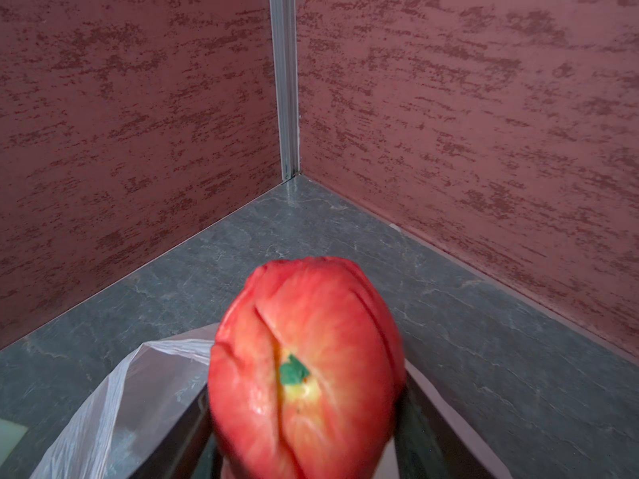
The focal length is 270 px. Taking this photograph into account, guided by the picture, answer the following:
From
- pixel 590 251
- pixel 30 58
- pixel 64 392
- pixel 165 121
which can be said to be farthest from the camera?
pixel 165 121

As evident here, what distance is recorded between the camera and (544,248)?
0.41m

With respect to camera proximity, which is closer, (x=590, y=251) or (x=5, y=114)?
(x=5, y=114)

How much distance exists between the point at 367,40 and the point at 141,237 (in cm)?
50.7

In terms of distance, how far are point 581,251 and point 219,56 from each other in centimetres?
60.7

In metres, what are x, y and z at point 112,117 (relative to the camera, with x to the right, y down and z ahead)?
(-0.301, -0.167, 0.370)

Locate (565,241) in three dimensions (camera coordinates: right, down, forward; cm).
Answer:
(33.2, 0.2, 38.6)

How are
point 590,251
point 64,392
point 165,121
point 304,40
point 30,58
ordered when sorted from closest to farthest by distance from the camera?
point 30,58 → point 64,392 → point 590,251 → point 165,121 → point 304,40

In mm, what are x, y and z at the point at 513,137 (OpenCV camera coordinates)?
(251, -125, 363)

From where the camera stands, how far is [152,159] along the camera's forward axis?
44.0cm

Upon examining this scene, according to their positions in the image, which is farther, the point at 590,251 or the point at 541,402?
the point at 590,251

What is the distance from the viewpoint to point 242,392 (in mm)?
74

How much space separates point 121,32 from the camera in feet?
1.10

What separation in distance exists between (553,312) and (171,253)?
62.9 cm

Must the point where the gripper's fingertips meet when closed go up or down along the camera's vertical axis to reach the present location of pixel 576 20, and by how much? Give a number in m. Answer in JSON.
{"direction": "up", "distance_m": 0.252}

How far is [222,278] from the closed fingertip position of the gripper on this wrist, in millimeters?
386

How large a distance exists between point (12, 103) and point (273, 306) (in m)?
0.44

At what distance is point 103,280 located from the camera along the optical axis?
0.47 meters

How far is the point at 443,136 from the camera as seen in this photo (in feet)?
1.38

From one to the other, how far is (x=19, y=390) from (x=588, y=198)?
73.8 centimetres

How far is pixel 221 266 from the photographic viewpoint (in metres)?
0.46

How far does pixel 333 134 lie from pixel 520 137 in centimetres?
32.2

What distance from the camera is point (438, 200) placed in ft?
1.57

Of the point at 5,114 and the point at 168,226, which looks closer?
the point at 5,114

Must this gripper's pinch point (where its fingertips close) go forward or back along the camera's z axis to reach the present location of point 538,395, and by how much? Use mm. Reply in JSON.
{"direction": "forward", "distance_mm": 253}

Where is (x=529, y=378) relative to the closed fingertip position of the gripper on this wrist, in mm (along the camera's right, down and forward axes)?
(271, 116, 266)

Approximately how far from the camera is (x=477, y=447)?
10.70 inches
